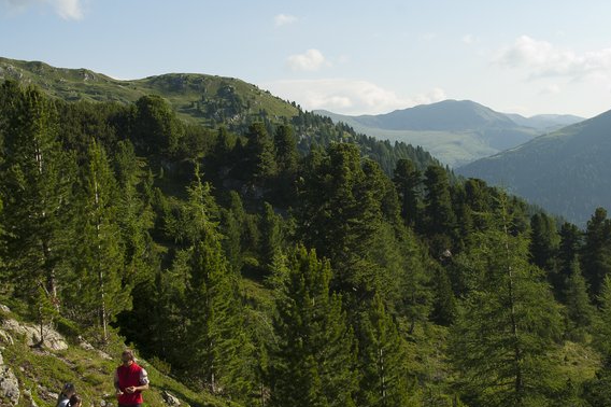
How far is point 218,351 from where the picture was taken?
3729 cm

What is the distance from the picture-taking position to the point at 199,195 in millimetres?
63231

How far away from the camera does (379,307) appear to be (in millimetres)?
34032

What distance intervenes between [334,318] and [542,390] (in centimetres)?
1186

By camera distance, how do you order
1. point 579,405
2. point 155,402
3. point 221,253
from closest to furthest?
1. point 155,402
2. point 579,405
3. point 221,253

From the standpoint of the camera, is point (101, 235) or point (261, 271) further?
point (261, 271)

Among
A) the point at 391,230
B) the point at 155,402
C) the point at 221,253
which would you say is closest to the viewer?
the point at 155,402

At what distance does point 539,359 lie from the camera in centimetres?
3136

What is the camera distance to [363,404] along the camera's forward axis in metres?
34.7

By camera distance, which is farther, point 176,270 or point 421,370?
point 421,370

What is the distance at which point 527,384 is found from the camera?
3118 centimetres

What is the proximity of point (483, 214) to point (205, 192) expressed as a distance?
4676 cm

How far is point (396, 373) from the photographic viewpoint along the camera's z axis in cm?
3417

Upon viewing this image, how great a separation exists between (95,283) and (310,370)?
14.3m

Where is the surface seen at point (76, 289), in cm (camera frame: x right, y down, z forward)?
(-1391, 517, 3293)

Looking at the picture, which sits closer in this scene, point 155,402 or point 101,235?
point 155,402

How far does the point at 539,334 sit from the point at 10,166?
3424 cm

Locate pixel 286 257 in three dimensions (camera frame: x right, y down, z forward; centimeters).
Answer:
(-196, 524, 5395)

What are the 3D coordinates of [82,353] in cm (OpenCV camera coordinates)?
(-1158, 774, 2827)

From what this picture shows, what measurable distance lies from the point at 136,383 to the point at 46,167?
25.5 meters

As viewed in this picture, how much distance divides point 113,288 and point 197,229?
2501cm

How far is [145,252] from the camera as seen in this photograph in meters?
54.1

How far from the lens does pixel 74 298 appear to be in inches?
1285
